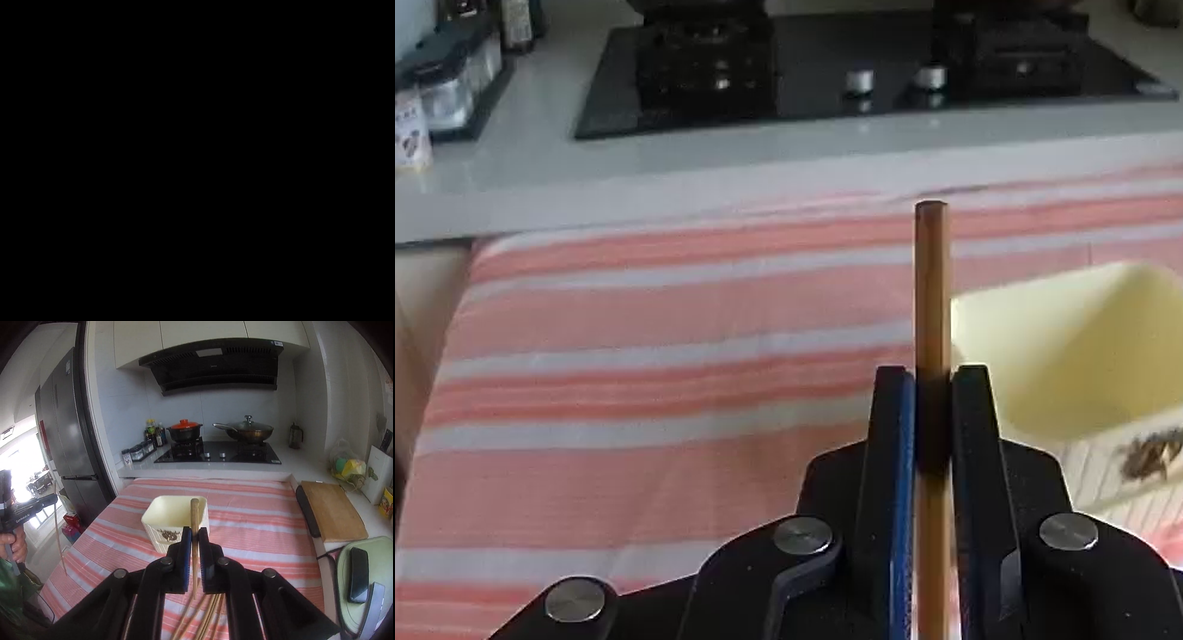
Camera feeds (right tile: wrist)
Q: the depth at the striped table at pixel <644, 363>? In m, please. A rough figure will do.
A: Around 0.57 meters.
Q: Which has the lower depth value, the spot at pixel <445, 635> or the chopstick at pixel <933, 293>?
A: The chopstick at pixel <933, 293>.
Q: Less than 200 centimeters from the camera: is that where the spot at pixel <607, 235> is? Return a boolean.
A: True
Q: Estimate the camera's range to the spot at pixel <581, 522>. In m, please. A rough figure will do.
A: Around 0.45 meters.
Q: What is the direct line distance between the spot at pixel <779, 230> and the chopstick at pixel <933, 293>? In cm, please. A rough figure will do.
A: Around 59 centimeters.
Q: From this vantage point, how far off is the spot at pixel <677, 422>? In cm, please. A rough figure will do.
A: Around 52 centimeters.
